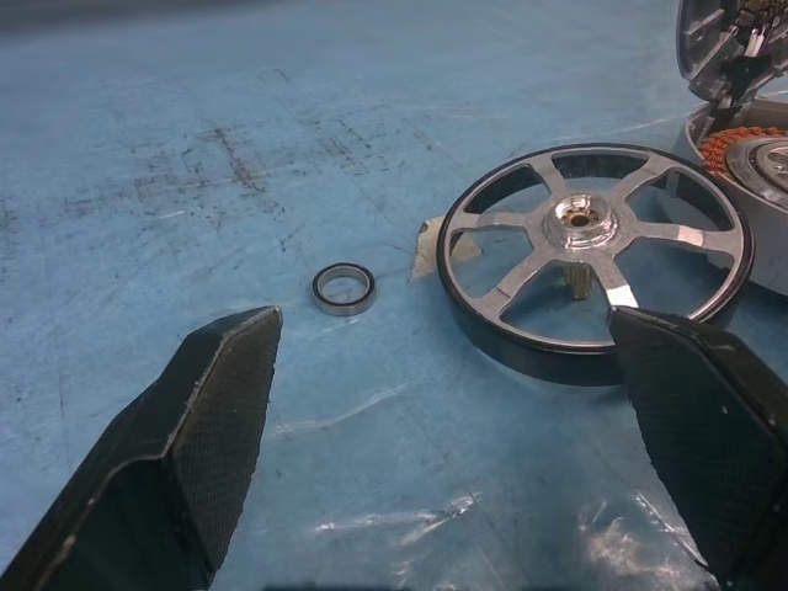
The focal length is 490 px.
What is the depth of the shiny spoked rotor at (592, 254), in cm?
14.3
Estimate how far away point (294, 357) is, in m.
0.139
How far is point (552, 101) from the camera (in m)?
0.258
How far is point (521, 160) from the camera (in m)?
0.163
